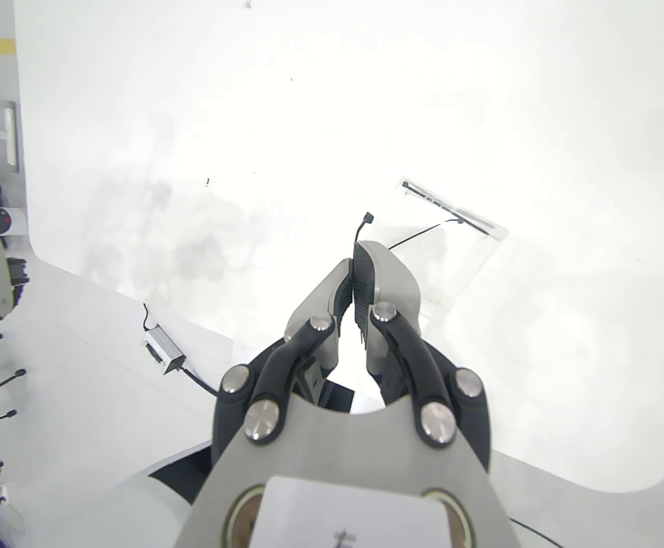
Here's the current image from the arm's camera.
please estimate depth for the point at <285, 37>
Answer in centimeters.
Around 25.6cm.
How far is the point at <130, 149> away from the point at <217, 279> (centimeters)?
Somewhere around 24.7cm.
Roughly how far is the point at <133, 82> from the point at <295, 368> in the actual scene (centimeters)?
~49.5cm
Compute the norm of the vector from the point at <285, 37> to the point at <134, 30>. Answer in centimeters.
Looks like 25.6cm.
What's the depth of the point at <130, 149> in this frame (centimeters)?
About 35.3cm.
